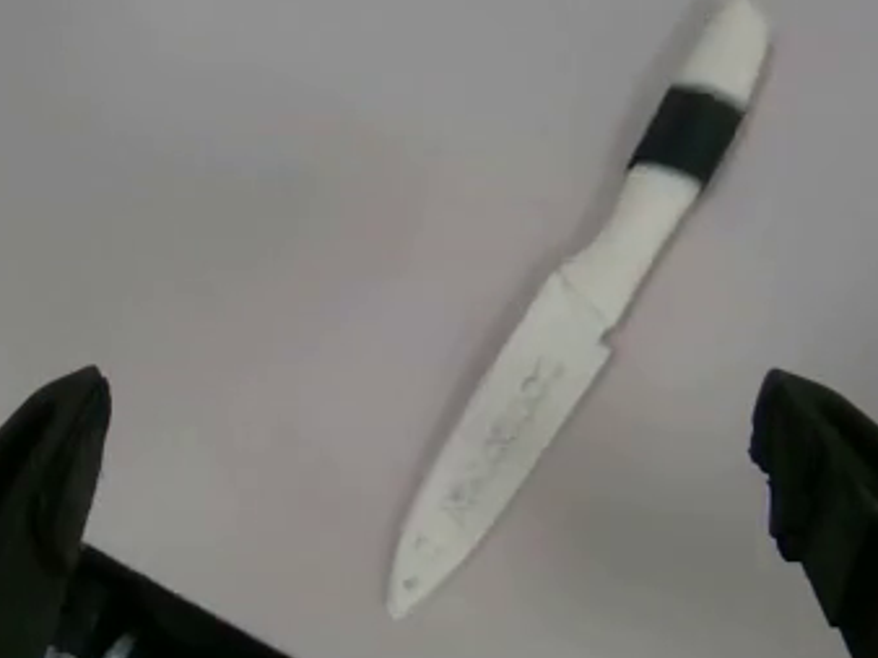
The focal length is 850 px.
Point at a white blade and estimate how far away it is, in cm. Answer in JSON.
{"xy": [551, 355], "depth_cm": 24.1}
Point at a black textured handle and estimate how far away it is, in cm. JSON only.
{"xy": [689, 128], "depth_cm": 22.8}
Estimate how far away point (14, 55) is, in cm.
26.9
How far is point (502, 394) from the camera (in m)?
0.244
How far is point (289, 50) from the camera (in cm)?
25.3
